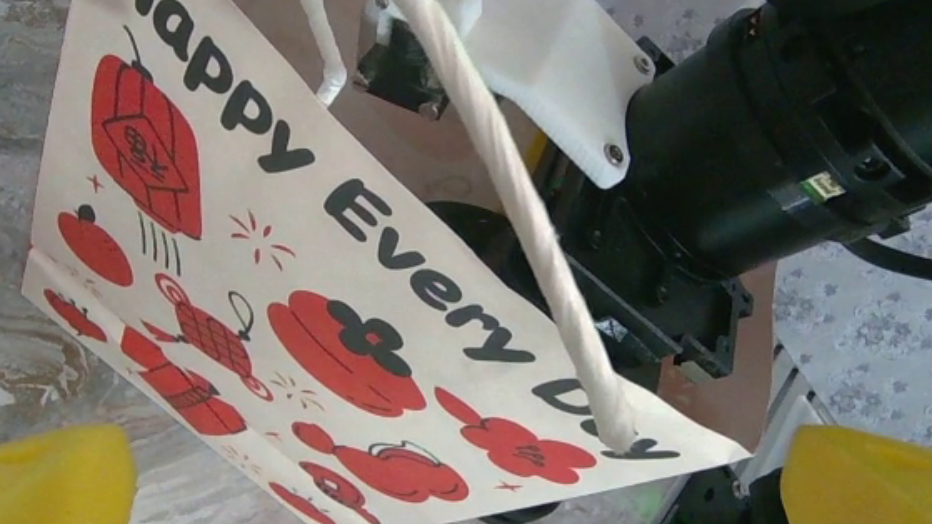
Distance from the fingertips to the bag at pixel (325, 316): 112 mm.
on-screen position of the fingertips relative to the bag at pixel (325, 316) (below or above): Below.
